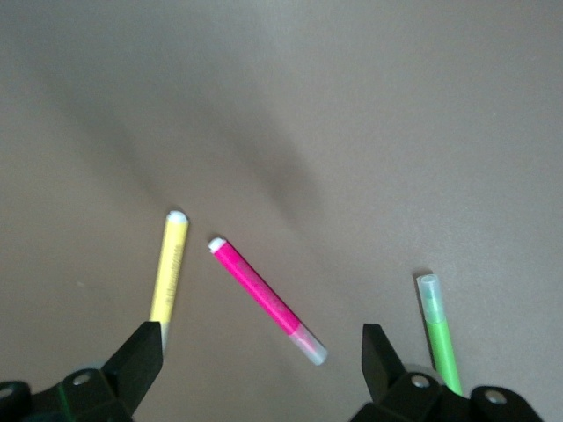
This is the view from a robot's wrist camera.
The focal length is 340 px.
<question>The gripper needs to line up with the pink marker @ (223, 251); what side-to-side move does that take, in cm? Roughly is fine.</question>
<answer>4 centimetres left</answer>
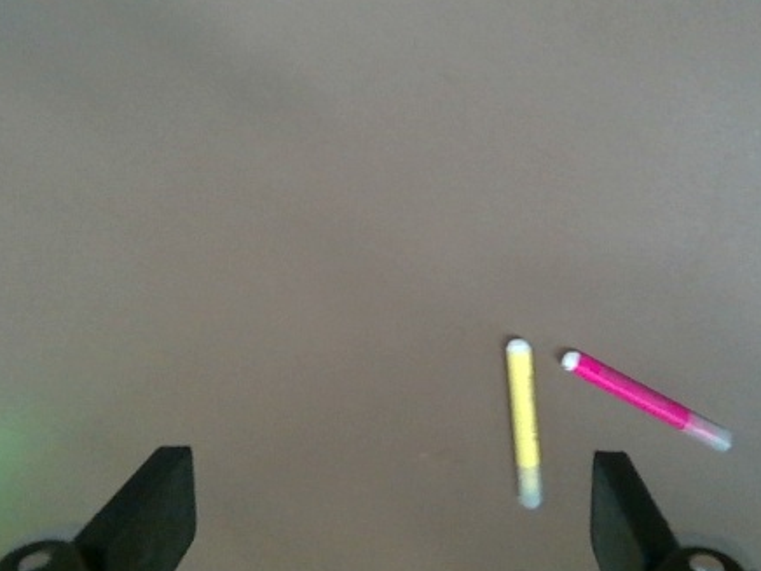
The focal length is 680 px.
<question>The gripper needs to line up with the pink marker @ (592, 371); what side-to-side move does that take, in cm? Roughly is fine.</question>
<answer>12 centimetres right</answer>
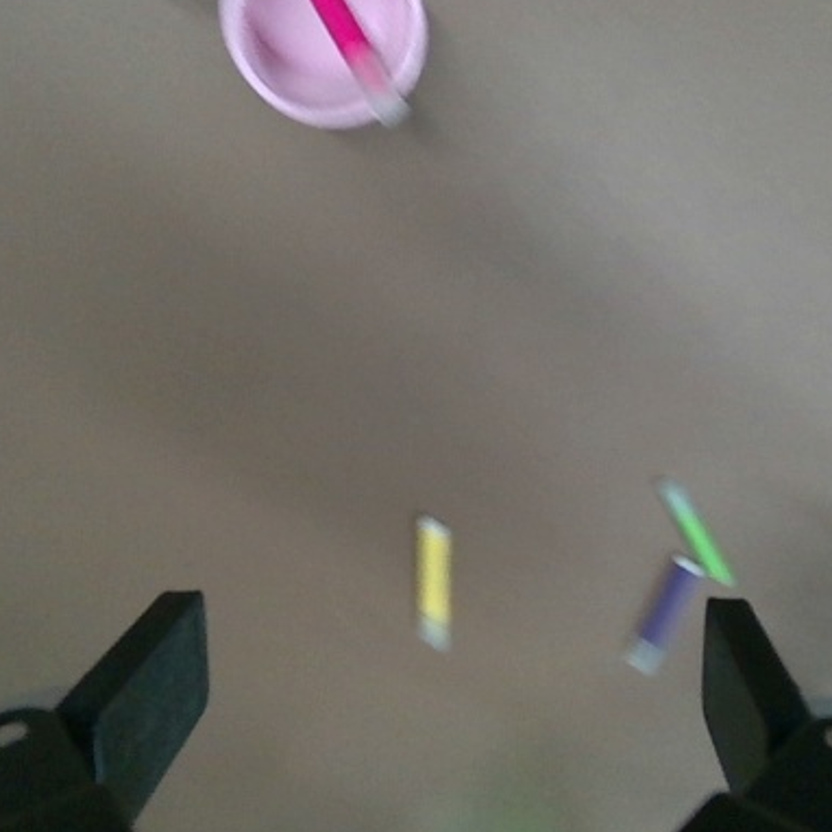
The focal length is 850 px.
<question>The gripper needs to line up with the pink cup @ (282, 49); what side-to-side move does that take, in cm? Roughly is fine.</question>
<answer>12 centimetres left</answer>
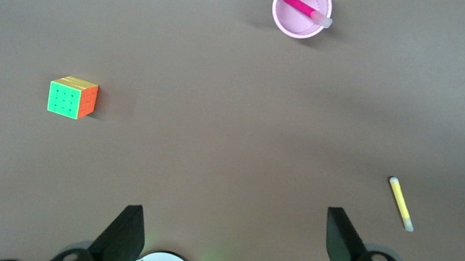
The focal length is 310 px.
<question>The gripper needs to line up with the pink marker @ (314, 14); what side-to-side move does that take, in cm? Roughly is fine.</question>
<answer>10 centimetres right</answer>
